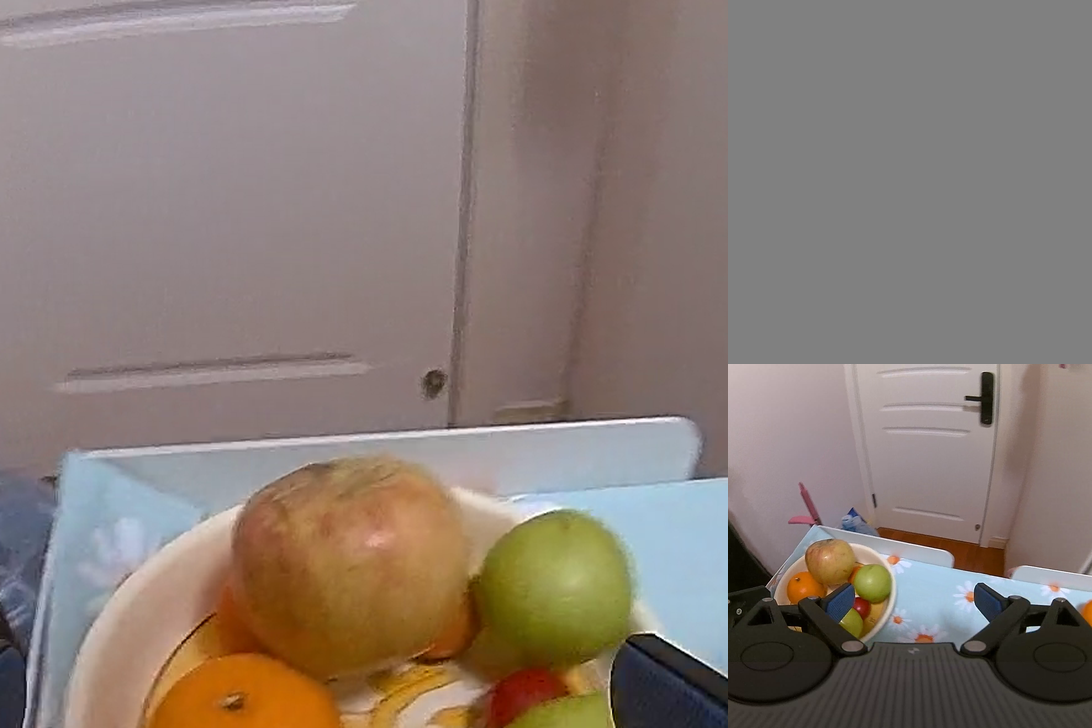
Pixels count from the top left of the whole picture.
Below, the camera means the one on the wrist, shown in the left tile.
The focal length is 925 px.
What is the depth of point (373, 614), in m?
0.26
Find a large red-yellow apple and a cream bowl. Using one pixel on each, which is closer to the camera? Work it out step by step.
Large red-yellow apple: pixel (349, 564), depth ~ 25.2 cm
Cream bowl: pixel (96, 692), depth ~ 28.9 cm
Compare the depths: 25.2 < 28.9
Closer: large red-yellow apple
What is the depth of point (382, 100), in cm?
114.8
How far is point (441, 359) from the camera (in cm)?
143.1
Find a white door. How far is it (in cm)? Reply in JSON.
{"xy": [183, 15], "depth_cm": 105.7}
